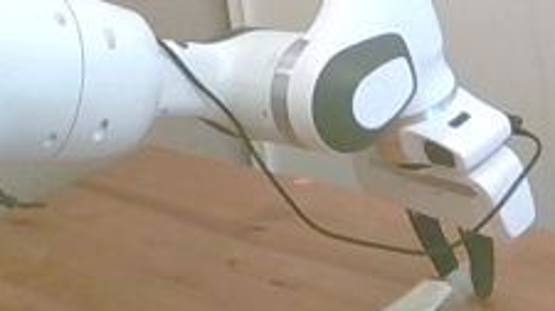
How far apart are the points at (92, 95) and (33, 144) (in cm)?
4.4
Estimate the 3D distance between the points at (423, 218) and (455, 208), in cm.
7.1
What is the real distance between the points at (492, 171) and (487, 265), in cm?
13.2
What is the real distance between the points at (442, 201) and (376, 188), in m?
0.098
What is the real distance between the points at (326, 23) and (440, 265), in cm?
30.8
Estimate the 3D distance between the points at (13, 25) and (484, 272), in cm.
52.3
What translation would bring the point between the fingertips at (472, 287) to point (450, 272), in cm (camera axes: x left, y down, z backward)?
1.9, -1.1, -1.2
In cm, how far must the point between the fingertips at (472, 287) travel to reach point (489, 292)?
3.3
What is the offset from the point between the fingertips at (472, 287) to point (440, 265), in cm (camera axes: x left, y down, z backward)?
3.0, -2.1, -0.3
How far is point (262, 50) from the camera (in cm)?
79.1
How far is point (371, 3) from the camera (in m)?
0.772
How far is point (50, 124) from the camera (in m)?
0.563
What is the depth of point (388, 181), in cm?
92.1
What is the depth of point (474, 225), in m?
0.841
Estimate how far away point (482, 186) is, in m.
0.793
